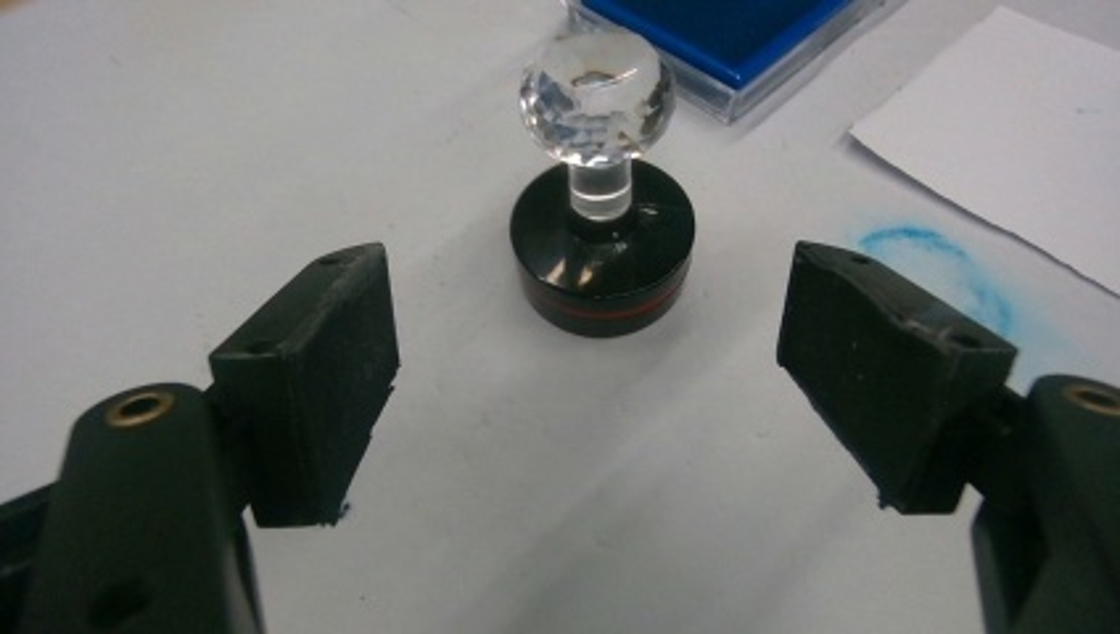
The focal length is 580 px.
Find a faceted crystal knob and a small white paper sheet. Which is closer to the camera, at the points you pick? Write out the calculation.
Faceted crystal knob: pixel (595, 85), depth ≈ 11.7 cm
Small white paper sheet: pixel (997, 128), depth ≈ 19.9 cm
Depths: 11.7 < 19.9
Answer: faceted crystal knob
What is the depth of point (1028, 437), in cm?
6.7
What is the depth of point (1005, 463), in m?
0.070
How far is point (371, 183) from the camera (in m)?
0.207
